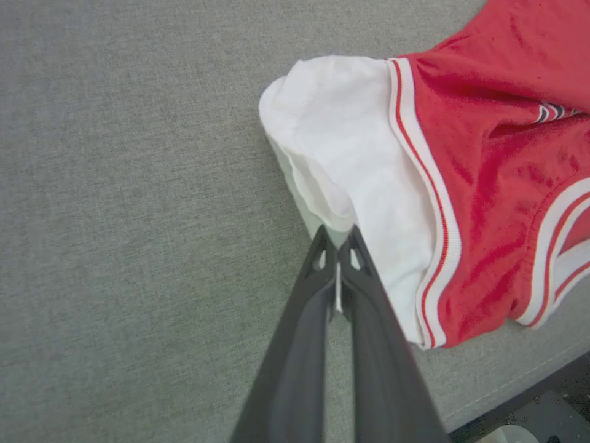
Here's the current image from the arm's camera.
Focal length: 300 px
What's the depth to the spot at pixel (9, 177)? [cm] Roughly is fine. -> The spot at pixel (9, 177) sits about 15 cm away.
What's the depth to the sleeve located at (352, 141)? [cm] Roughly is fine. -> The sleeve located at (352, 141) sits about 16 cm away.
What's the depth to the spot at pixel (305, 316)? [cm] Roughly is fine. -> The spot at pixel (305, 316) sits about 7 cm away.
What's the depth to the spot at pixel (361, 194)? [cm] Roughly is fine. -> The spot at pixel (361, 194) sits about 15 cm away.
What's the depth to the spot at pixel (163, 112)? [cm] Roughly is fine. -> The spot at pixel (163, 112) sits about 16 cm away.
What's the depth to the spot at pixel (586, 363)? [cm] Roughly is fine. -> The spot at pixel (586, 363) sits about 41 cm away.
